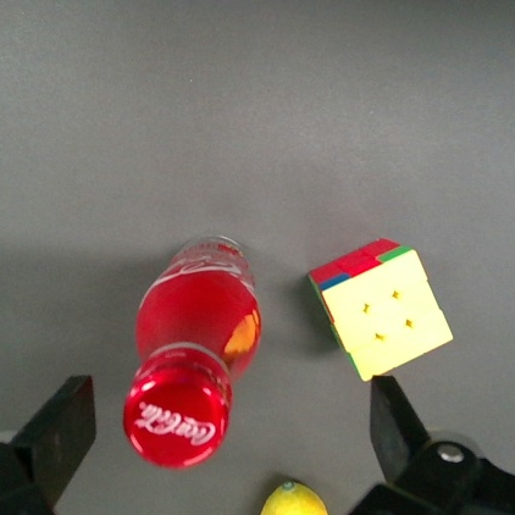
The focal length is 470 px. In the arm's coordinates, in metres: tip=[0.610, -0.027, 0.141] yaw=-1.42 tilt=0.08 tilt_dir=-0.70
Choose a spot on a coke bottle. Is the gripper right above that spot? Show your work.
Coke bottle: at (190, 364)
Where the gripper would land: (227, 384)
Error right in the picture ≈ -0.010 m
Error up in the picture ≈ 0.017 m
Picture right, in the arm's axes = (cos(yaw), sin(yaw)) = (cos(-1.42), sin(-1.42)) = (0.150, -0.989)
Picture up, in the arm's axes = (-sin(yaw), cos(yaw)) = (0.989, 0.150)
Move = error right × picture right + error up × picture up = -0.010 × (0.150, -0.989) + 0.017 × (0.989, 0.150) = (0.015, 0.012) m
Target = tip + move = (0.610, -0.027) + (0.015, 0.012) = (0.625, -0.015) m
Distance to move = √(0.015² + 0.012²) = 0.019 m
Lined up (within 0.02 m)? 0.019 < 0.02, so yes
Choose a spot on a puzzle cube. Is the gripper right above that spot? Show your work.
Puzzle cube: at (381, 308)
Where the gripper would land: (227, 384)
Error right in the picture ≈ 0.082 m
Error up in the picture ≈ -0.001 m
Picture right, in the arm's axes = (cos(yaw), sin(yaw)) = (cos(-1.42), sin(-1.42)) = (0.150, -0.989)
Picture up, in the arm's axes = (-sin(yaw), cos(yaw)) = (0.989, 0.150)
Move = error right × picture right + error up × picture up = 0.082 × (0.150, -0.989) + (-0.001) × (0.989, 0.150) = (0.011, -0.081) m
Target = tip + move = (0.610, -0.027) + (0.011, -0.081) = (0.621, -0.108) m
Distance to move = √(0.011² + (-0.081)²) = 0.082 m
Lined up (within 0.02 m)? 0.082 ≥ 0.02, so no
